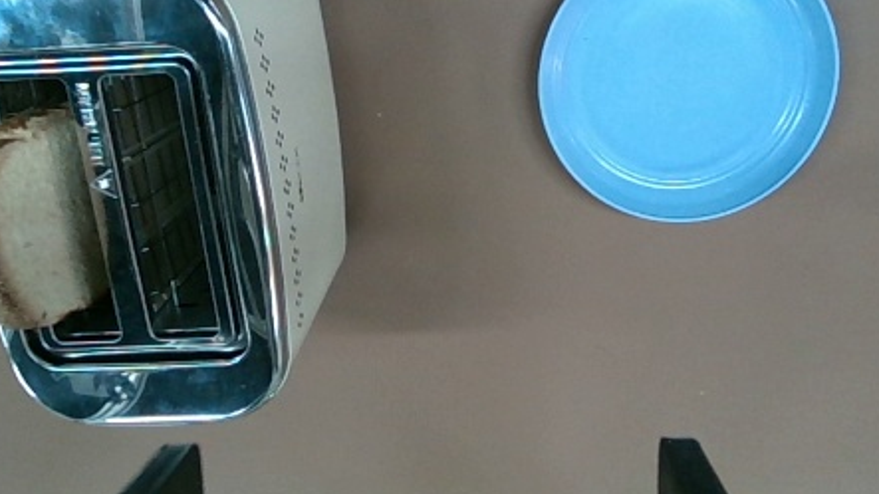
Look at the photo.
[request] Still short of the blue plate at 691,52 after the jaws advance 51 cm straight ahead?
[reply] no
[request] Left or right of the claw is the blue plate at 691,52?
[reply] right
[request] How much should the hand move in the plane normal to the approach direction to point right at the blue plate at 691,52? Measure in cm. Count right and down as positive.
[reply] [15.0, -10.7]
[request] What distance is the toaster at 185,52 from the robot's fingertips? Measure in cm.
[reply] 25.0
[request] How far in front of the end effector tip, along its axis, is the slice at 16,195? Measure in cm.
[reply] 18.3
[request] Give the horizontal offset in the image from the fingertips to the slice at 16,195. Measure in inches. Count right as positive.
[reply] -7.9
